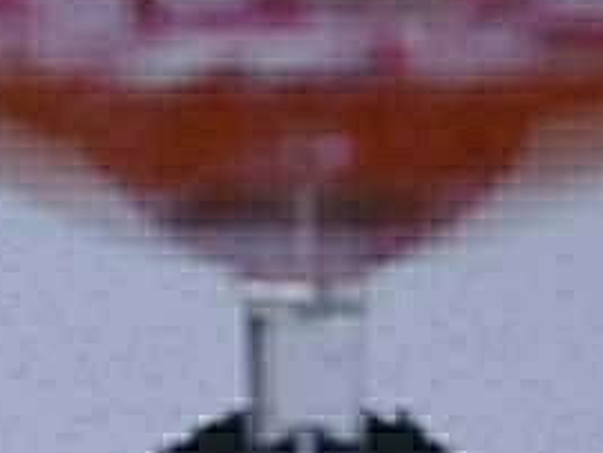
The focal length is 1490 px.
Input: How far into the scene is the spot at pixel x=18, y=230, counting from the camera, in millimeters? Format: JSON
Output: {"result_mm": 609}
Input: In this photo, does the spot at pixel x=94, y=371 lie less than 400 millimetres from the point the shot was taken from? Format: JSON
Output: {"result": false}
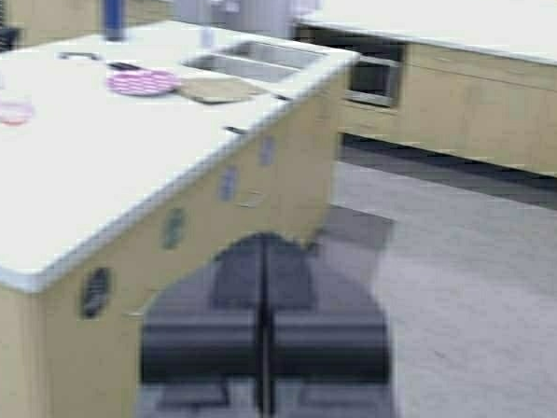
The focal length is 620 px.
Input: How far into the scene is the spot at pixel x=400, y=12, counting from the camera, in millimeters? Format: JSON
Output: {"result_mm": 4300}
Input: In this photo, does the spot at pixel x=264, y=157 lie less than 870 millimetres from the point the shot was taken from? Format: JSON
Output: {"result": false}
